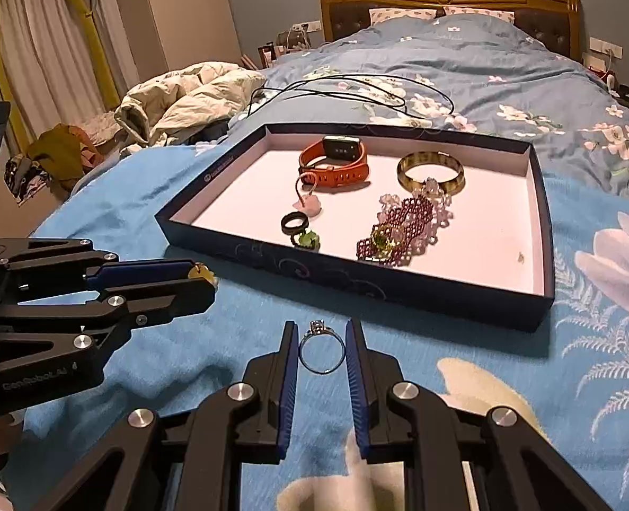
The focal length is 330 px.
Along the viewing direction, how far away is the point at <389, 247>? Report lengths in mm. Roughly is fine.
220mm
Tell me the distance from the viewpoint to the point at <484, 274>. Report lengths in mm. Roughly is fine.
192mm
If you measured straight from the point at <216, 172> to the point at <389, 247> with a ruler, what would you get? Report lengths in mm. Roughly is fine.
196mm
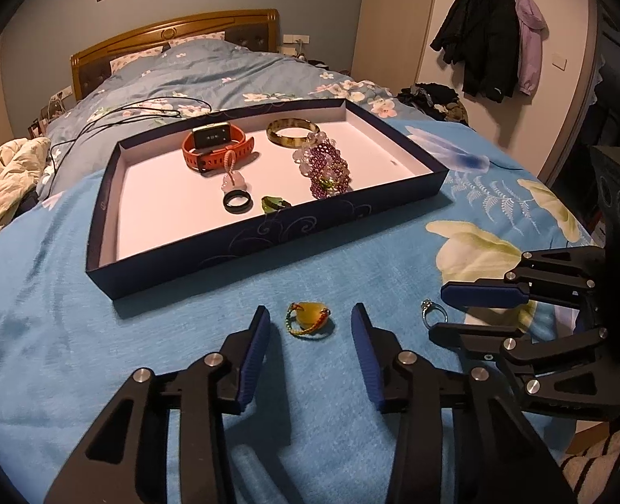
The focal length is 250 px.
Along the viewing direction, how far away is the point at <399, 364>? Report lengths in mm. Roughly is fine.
75mm
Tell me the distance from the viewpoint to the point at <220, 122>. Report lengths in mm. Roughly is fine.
247mm
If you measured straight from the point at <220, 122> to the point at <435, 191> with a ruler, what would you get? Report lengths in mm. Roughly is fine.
246mm
